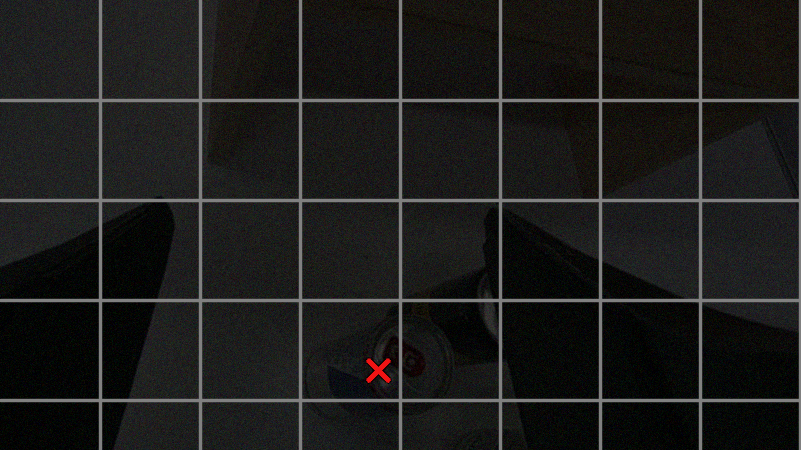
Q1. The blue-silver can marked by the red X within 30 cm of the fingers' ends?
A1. yes

